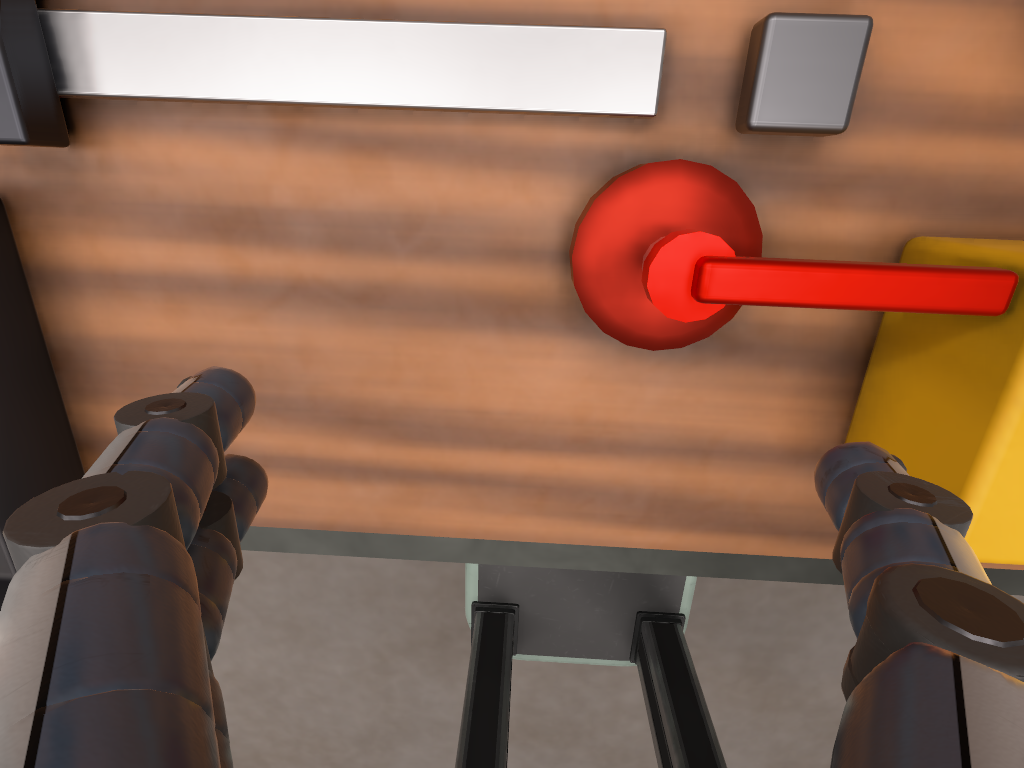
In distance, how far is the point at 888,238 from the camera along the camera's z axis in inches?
10.42

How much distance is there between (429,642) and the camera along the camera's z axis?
151.9cm

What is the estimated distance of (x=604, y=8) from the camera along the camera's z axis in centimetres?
23.4

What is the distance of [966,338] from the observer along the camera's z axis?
222 mm

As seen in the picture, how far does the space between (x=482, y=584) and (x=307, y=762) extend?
1207 mm

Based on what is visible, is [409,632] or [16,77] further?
[409,632]

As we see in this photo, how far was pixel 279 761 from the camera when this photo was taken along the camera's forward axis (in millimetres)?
1739

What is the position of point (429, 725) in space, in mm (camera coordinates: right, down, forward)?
(-258, 1067, 1646)

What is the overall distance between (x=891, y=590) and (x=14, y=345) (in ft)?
1.269

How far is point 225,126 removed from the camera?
259 millimetres

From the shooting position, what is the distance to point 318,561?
142.8 centimetres

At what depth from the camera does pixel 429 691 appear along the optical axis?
5.221 feet

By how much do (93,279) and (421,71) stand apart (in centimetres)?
21.3

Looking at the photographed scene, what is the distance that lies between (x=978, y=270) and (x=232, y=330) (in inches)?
13.69

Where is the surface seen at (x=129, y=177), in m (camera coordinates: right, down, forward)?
(-0.196, -0.106, 0.269)

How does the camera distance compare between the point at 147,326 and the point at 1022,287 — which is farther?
the point at 147,326

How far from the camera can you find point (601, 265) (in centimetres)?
24.6

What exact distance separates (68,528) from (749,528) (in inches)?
13.51

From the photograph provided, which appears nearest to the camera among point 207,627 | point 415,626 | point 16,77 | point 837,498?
point 207,627

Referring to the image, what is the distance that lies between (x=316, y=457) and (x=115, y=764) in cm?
30.1

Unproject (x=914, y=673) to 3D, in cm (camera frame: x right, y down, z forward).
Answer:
(4.7, 3.4, 6.2)

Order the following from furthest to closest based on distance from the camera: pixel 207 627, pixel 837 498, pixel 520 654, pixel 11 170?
pixel 520 654 → pixel 11 170 → pixel 837 498 → pixel 207 627

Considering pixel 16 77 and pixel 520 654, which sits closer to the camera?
pixel 16 77
